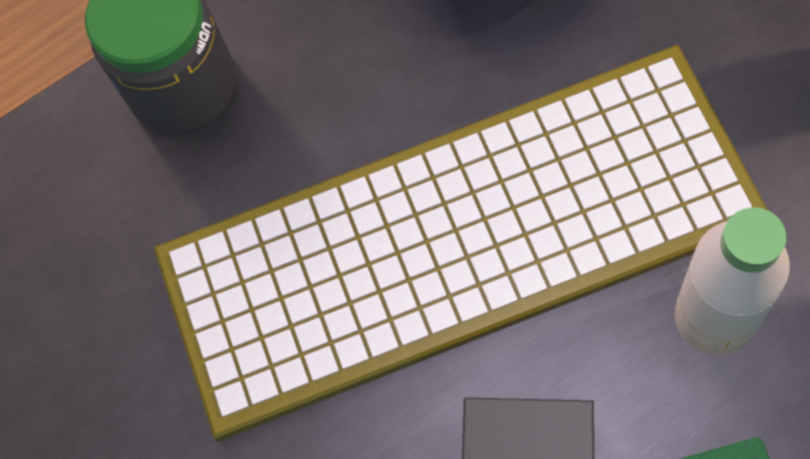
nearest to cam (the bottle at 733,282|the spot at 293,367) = The bottle at 733,282
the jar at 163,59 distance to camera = 0.718 m
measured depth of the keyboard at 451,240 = 0.737 m
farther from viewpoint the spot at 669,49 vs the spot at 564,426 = The spot at 669,49
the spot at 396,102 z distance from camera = 0.794 m
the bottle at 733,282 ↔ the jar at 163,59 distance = 0.350 m
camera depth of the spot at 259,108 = 0.802 m
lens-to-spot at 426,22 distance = 0.814 m
